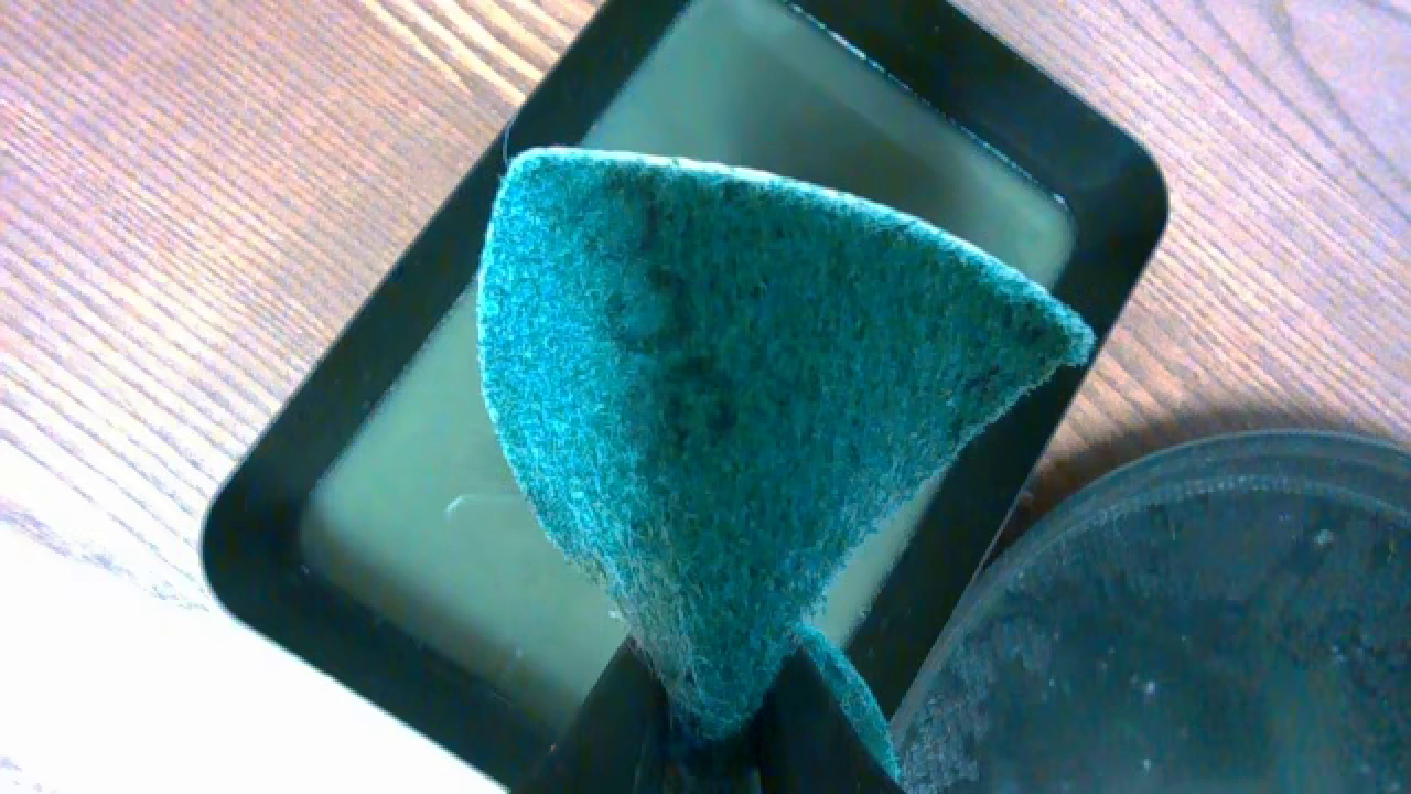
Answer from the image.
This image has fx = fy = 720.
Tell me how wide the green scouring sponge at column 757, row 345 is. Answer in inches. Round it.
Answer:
2
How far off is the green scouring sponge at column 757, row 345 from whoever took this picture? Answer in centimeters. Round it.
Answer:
7
